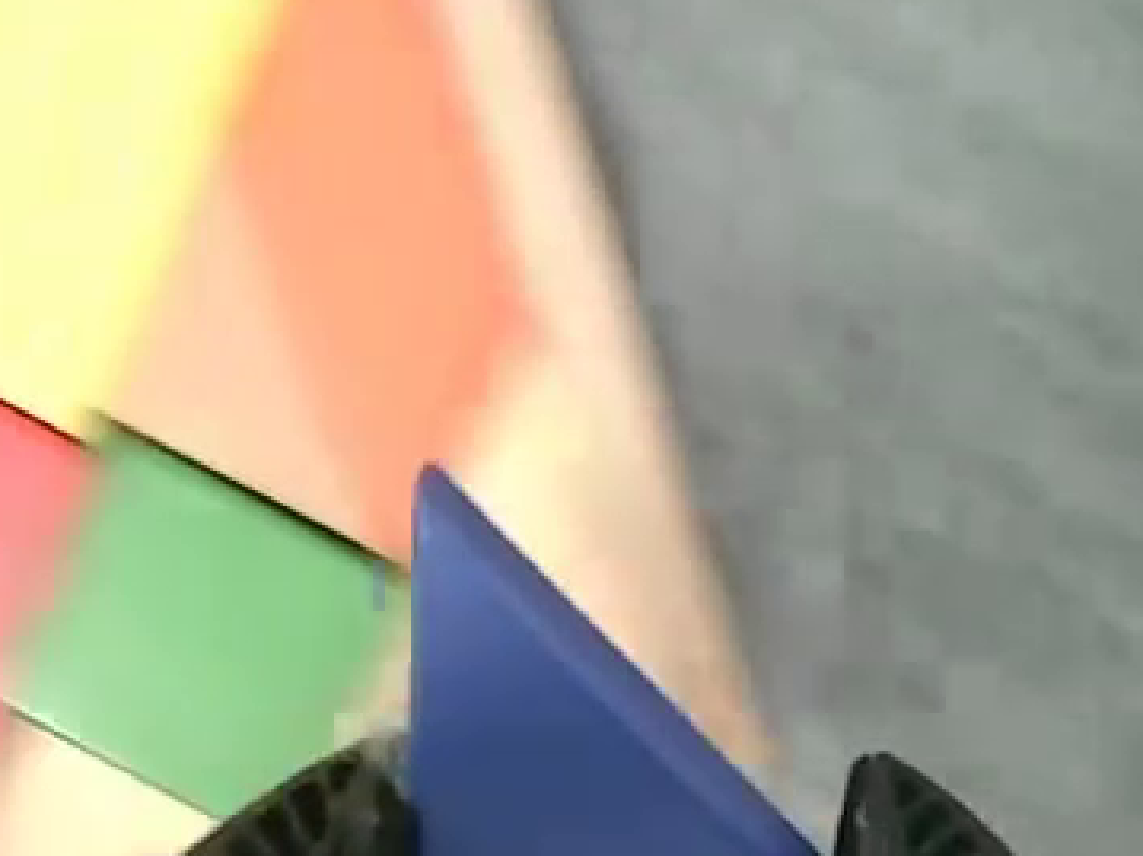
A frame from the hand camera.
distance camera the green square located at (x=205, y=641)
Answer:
The green square located at (x=205, y=641) has a depth from the camera of 16.5 centimeters.
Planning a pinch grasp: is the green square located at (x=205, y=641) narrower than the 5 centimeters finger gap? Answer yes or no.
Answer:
yes
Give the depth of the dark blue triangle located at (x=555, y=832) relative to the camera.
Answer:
The dark blue triangle located at (x=555, y=832) is at a depth of 12.1 centimeters.
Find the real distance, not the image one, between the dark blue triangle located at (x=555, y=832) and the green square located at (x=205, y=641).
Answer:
From the dark blue triangle located at (x=555, y=832) to the green square located at (x=205, y=641) it is 6.1 centimeters.
